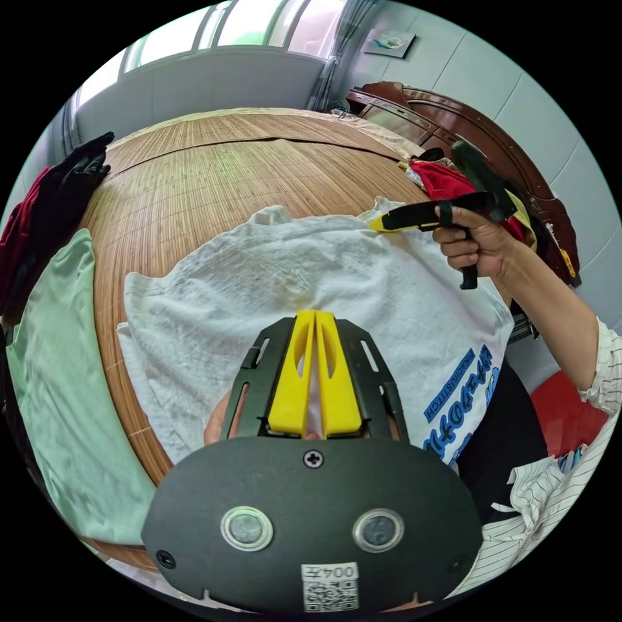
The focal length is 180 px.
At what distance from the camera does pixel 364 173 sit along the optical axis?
1.498ft

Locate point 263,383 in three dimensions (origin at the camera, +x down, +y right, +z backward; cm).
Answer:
(2.9, -2.1, -7.4)

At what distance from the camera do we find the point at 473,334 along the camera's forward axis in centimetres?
26.8

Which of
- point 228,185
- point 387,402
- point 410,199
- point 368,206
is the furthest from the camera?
point 410,199

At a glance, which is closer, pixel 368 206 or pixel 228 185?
pixel 228 185

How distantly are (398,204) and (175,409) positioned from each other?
1.762 ft

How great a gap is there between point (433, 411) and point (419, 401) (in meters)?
0.03

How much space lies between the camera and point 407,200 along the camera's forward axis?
0.46 meters

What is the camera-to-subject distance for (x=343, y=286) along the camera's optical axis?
231mm

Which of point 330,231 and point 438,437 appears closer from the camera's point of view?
point 438,437

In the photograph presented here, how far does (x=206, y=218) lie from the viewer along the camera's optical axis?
238mm

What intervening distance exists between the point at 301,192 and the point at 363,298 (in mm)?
259

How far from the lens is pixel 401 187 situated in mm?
499

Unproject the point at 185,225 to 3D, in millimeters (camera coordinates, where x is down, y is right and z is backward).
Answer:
(-142, -198, -223)

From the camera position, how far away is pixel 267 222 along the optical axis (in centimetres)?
22.6

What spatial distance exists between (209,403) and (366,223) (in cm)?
34.8

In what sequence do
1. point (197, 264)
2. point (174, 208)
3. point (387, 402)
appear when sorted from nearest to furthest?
point (387, 402) < point (197, 264) < point (174, 208)

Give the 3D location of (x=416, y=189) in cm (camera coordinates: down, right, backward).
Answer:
(-49.8, 40.6, -54.6)

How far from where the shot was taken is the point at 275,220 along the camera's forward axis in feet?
0.76

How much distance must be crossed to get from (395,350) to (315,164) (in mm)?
509

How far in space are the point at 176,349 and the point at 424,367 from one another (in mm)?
291

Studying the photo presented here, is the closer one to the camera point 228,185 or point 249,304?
point 249,304

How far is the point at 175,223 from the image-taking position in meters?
0.22
